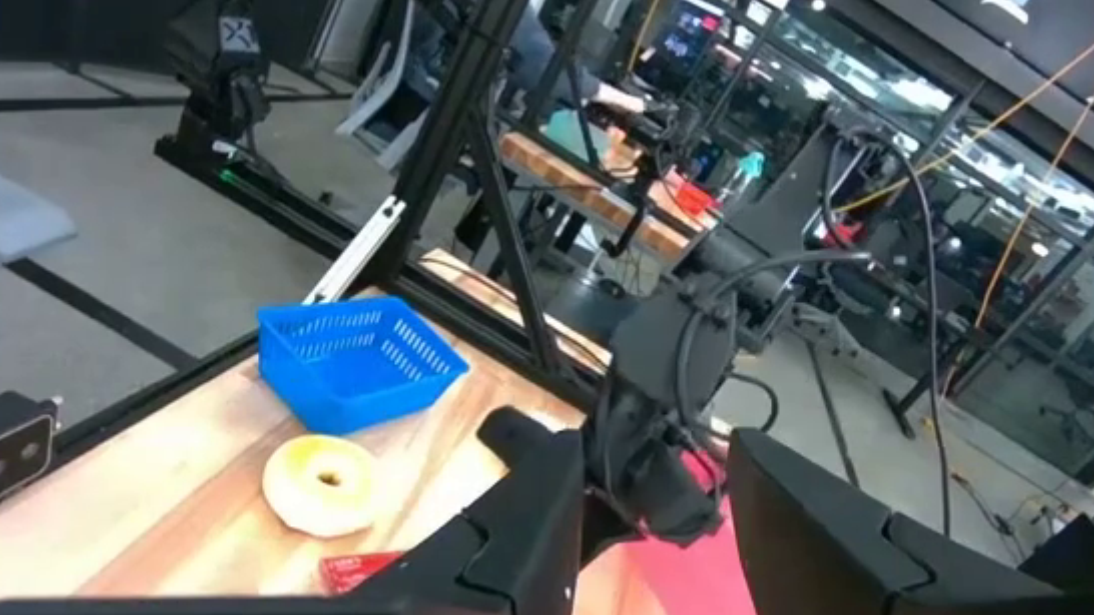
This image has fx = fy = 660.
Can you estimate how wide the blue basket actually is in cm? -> 16.4
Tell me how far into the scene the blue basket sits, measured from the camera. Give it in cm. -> 61.5
